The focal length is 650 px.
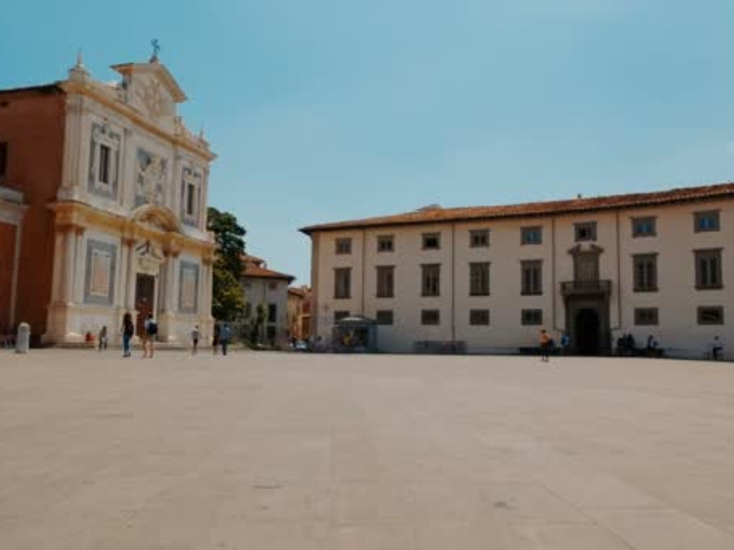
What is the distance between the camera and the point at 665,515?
11.2 ft

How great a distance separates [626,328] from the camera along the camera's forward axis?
38.7m

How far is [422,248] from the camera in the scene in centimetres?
4526

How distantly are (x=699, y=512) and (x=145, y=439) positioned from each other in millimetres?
4205

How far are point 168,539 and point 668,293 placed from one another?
39164mm

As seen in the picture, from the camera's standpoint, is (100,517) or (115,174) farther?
(115,174)

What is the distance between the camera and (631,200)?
131 ft

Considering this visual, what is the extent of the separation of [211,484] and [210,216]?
46724mm

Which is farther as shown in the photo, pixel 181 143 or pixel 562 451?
pixel 181 143

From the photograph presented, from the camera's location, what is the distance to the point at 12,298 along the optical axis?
29.6 metres

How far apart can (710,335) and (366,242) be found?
2257cm

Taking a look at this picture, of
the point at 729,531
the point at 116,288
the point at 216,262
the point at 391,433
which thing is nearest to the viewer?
the point at 729,531

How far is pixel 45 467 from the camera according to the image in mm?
4397

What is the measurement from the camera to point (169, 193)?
38003 millimetres

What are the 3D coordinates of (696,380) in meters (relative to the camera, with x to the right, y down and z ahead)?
(7.76, 2.48, 15.43)

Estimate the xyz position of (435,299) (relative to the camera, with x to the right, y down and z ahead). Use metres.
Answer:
(4.63, 1.69, 44.26)

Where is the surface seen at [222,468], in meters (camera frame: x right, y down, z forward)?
(-0.98, 1.32, 4.44)

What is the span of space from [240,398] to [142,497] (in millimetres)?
5708

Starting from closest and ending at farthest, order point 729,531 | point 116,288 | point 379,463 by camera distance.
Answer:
point 729,531 → point 379,463 → point 116,288

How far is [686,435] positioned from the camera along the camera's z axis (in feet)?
20.7

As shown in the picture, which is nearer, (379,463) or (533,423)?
(379,463)

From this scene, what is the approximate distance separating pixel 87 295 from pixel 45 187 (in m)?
5.37

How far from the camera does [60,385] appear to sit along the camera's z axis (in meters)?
10.6
